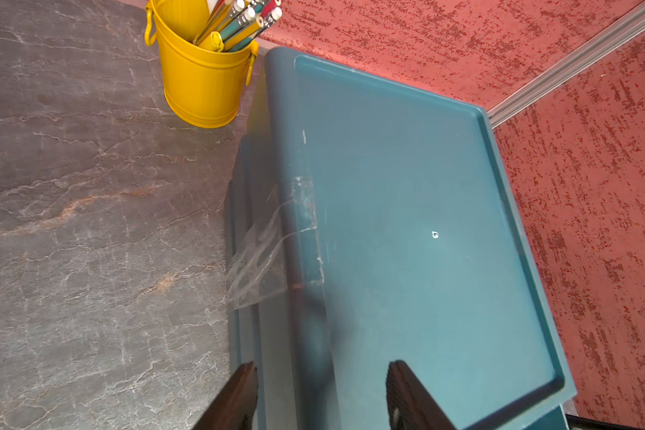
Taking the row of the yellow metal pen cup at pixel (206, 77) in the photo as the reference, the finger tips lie below it.
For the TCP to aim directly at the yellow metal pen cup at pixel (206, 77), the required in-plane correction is 12.0 centimetres left and 9.4 centimetres up.
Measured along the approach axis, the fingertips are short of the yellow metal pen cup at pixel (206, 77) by 25.0 centimetres.
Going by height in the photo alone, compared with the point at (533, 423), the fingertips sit higher.
